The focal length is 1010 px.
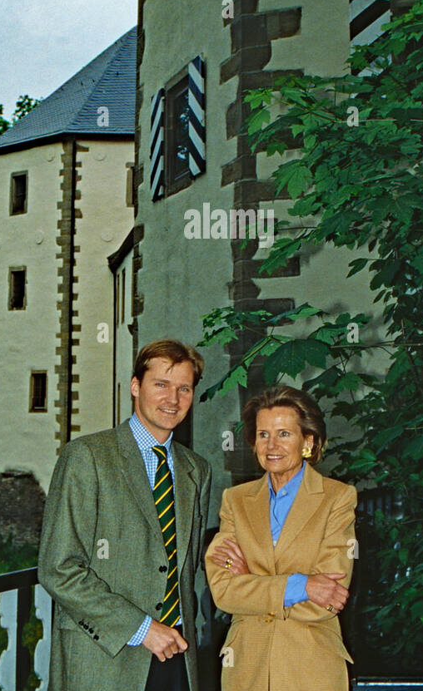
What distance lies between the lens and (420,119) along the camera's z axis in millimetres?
4127

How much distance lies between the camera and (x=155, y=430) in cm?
333

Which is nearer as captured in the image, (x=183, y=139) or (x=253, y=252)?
(x=253, y=252)

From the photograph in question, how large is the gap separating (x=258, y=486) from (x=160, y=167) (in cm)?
755

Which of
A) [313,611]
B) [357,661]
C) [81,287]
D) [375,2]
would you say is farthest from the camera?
[81,287]

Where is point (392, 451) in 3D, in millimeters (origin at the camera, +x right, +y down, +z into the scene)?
(897, 521, 5063)

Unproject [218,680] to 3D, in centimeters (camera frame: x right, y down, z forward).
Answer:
(3, 139, 433)

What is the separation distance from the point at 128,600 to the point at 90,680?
0.83 feet

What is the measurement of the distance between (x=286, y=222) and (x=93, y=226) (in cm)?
1990

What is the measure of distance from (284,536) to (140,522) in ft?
1.55

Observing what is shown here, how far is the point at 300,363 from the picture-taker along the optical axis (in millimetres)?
4088

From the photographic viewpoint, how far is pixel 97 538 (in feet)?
10.5

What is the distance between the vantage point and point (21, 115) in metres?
34.2

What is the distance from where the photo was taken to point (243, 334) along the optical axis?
7.65 metres

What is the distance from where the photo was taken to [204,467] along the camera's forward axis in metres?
3.55

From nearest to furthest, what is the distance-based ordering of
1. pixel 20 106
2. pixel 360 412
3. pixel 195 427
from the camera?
pixel 360 412, pixel 195 427, pixel 20 106

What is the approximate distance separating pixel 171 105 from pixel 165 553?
758 centimetres

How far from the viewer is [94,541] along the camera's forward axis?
3.20 m

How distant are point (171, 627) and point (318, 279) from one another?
15.6 ft

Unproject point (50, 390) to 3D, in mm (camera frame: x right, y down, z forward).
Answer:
(-3868, 1067, 24592)

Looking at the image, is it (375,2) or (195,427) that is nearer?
(375,2)

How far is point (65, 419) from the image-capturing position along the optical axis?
79.6 feet

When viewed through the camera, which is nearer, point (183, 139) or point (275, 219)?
point (275, 219)
